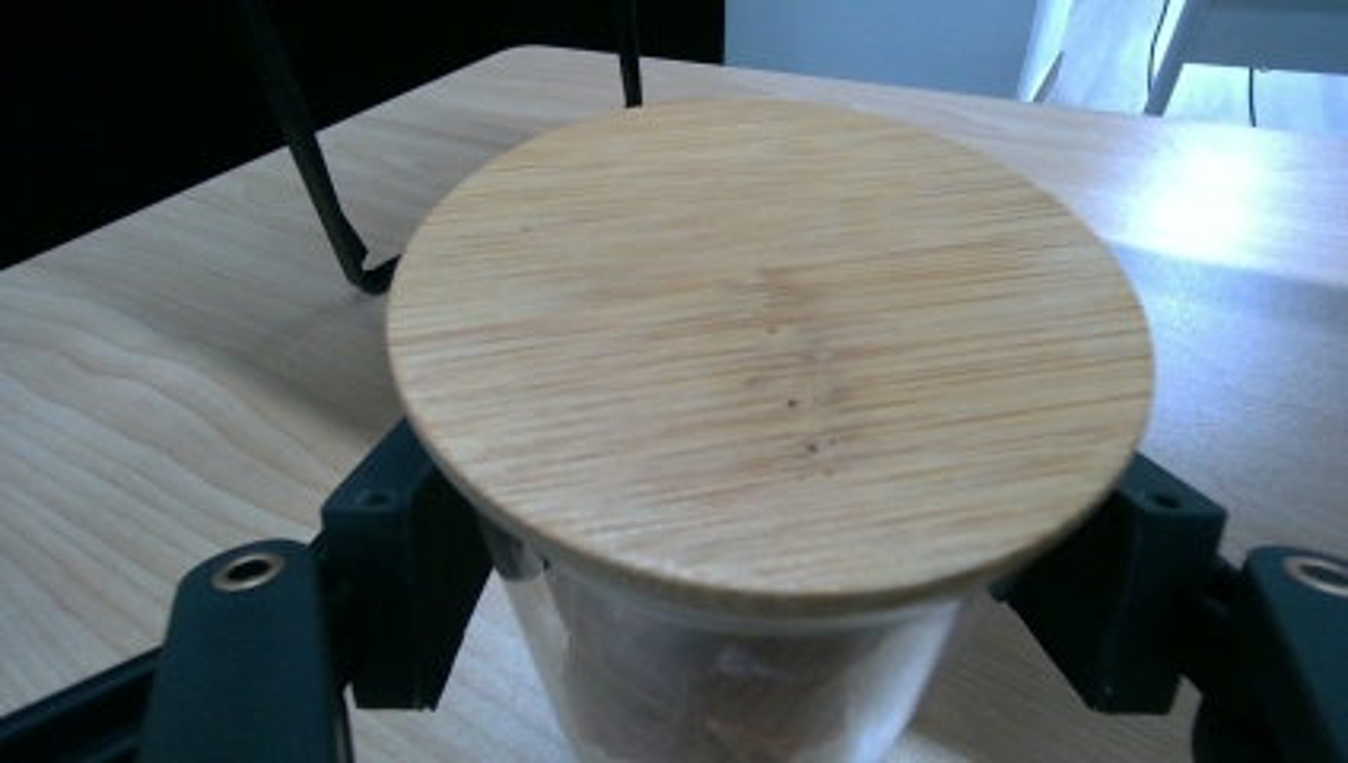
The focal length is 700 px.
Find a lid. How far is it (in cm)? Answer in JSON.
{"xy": [770, 341], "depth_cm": 6.5}
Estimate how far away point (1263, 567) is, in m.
0.06
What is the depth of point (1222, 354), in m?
0.21
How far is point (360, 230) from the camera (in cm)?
32.5
